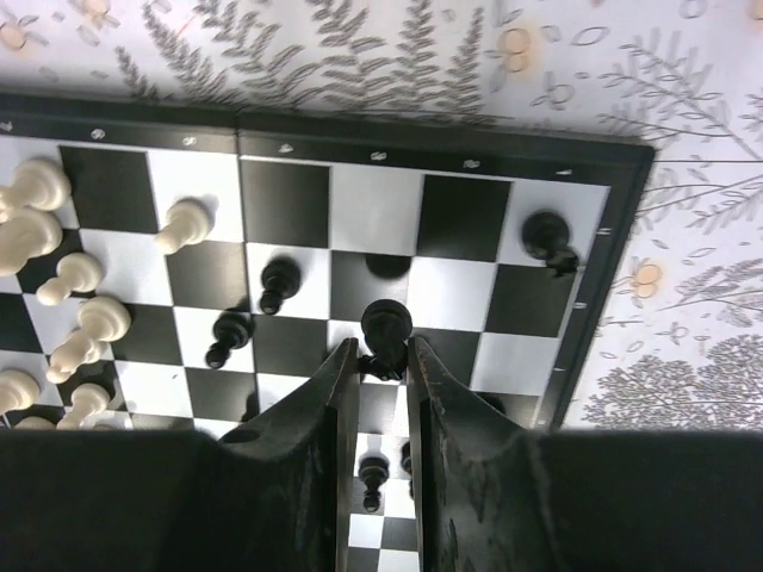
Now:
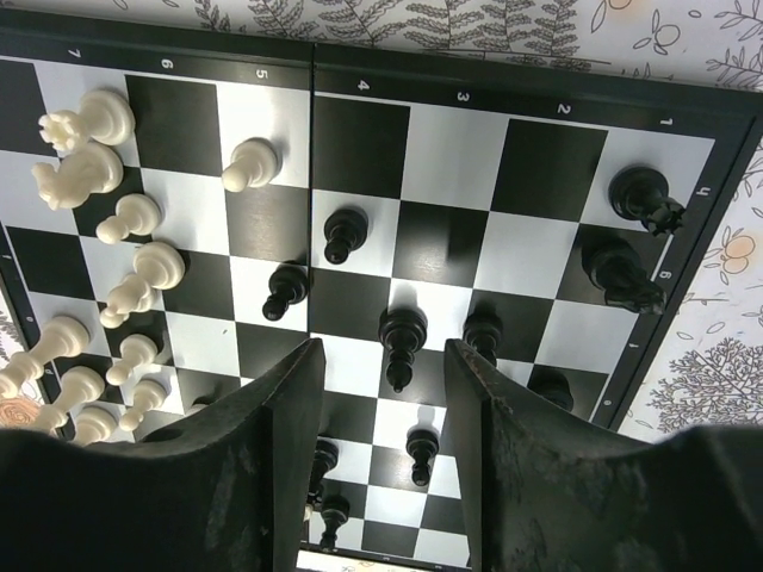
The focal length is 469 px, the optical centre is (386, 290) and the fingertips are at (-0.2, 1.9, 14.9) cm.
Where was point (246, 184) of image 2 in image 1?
[179, 245]
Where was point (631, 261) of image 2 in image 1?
[546, 296]
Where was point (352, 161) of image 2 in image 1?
[281, 216]
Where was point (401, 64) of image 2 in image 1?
[319, 130]
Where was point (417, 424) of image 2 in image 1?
[367, 452]
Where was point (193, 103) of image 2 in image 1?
[126, 168]
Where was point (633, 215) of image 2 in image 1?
[541, 257]
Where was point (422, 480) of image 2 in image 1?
[373, 507]
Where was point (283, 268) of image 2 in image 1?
[225, 316]
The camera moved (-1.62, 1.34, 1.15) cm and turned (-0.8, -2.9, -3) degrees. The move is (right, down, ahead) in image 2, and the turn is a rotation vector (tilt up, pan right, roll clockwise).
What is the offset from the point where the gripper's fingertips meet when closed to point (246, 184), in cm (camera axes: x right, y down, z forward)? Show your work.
Match in image 1: (179, 245)
Lens distortion: small
With the camera's turn undone = (179, 245) rotated by (0.8, 2.9, 3) degrees = (209, 229)
Disparity in y = 229 − 184 = 45 px
Pixels from centre = 229 − 290 = -61 px
Depth = (focal length × move down − pixels from centre × move ahead) ÷ disparity = (469 × 1.34 − (-61) × 1.15) ÷ 45 = (628.46 − (-70.15)) ÷ 45 = 698.61 ÷ 45 = 15.5 cm
Right of the camera = (x − centre x) × depth ÷ focal length = (246 − 386) × 15.5 ÷ 469 = -4.6 cm
Down from the camera = (y − centre y) × depth ÷ focal length = (184 − 290) × 15.5 ÷ 469 = -3.5 cm
From the fingertips = (right, down, depth) − fingertips = (-4.6, -3.5, 15.5) − (-0.2, 1.9, 14.9) = (-4.4, -5.4, 0.6) cm
Between the fingers? no
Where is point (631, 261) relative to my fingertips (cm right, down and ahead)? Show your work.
Match in image 1: (546, 296)
Lens distortion: small
With the camera's turn undone = (546, 296) rotated by (0.8, 2.9, 3) degrees = (573, 299)
Disparity in x = 573 − 631 = -58 px
Pixels from centre = 573 − 386 = 187 px
Depth = (focal length × move right − pixels from centre × move ahead) ÷ disparity = (469 × (-1.62) − 187 × 1.15) ÷ (-58) = (-759.78 − 215.05) ÷ (-58) = -974.83 ÷ (-58) = 16.8 cm
Right of the camera = (x − centre x) × depth ÷ focal length = (631 − 386) × 16.8 ÷ 469 = 8.8 cm
Down from the camera = (y − centre y) × depth ÷ focal length = (261 − 290) × 16.8 ÷ 469 = -1.0 cm
From the fingertips = (right, down, depth) − fingertips = (8.8, -1.0, 16.8) − (-0.2, 1.9, 14.9) = (9.0, -2.9, 1.9) cm
Between the fingers? no
